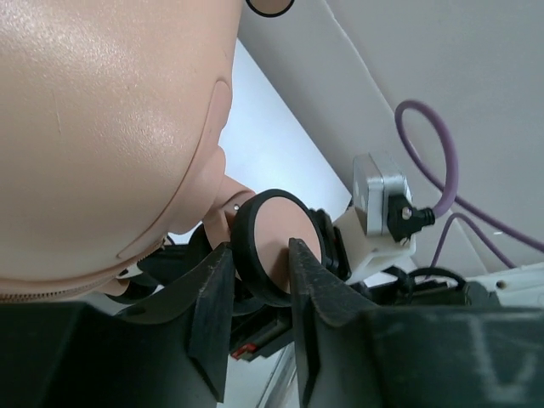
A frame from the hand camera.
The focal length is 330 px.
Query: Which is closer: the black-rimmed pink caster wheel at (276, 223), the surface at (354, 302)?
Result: surface at (354, 302)
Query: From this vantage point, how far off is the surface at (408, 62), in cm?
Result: 54.2
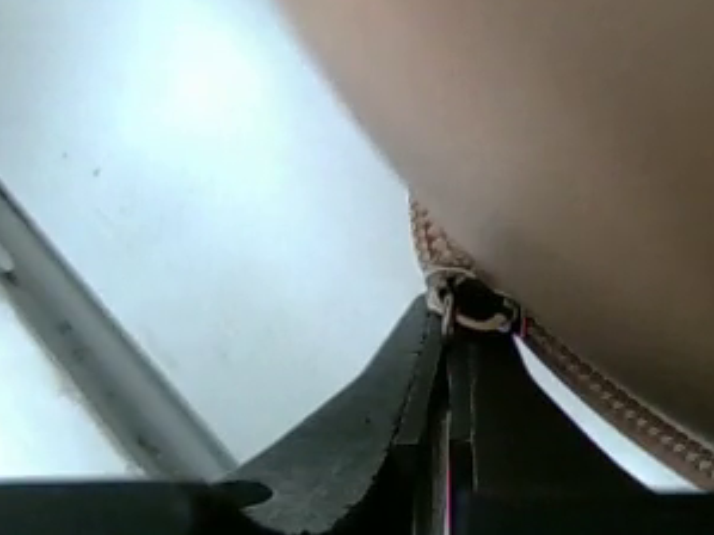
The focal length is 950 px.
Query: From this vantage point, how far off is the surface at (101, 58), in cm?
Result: 29.1
